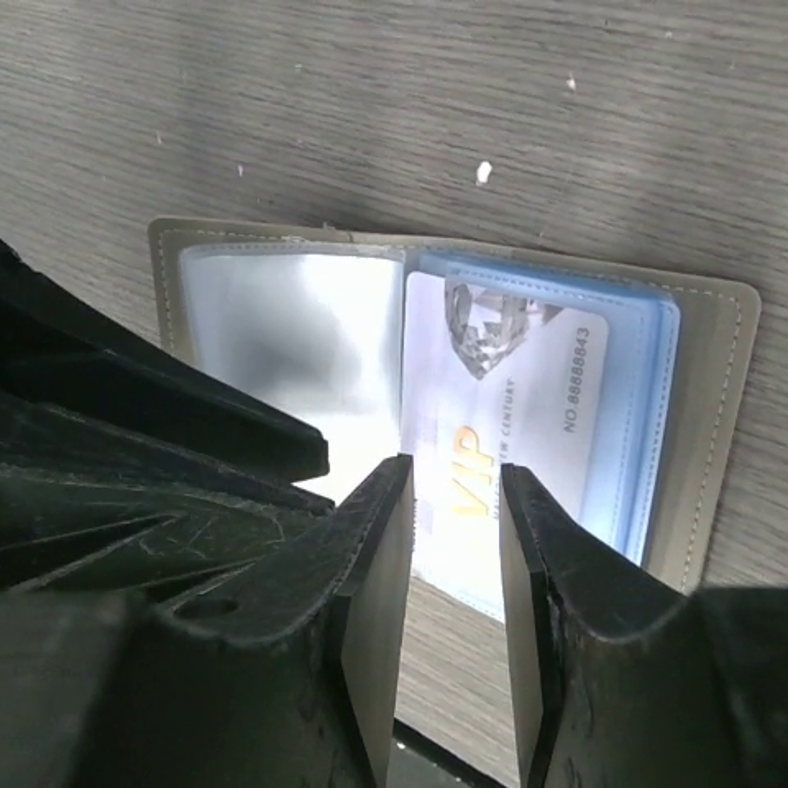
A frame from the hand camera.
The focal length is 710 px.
Would the NumPy slice img[:, img.shape[1] // 2:] include the part of the card holder seen at (215,258)?
Answer: No.
Would the card holder seen at (215,258) sit on the right once the photo is rotated through 180 degrees?
Answer: Yes.
